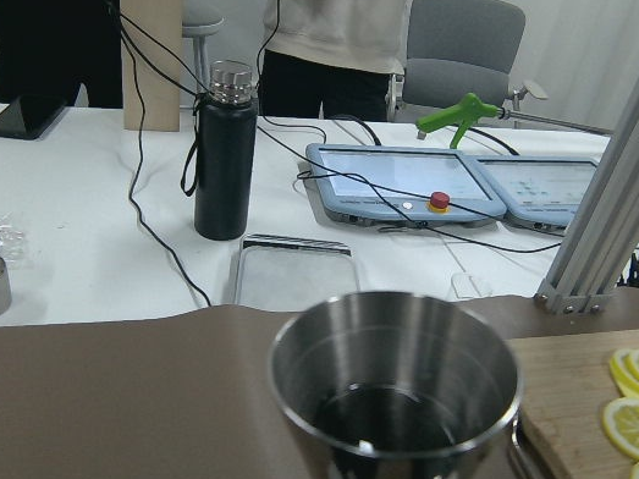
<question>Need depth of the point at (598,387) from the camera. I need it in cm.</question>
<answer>The depth is 46.4 centimetres.</answer>
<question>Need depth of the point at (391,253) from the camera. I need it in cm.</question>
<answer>The depth is 79.8 centimetres.</answer>
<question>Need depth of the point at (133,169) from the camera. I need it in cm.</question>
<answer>The depth is 88.1 centimetres.</answer>
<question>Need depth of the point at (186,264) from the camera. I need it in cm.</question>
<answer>The depth is 70.8 centimetres.</answer>
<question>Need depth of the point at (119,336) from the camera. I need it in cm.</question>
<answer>The depth is 45.4 centimetres.</answer>
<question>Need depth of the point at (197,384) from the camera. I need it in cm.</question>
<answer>The depth is 42.7 centimetres.</answer>
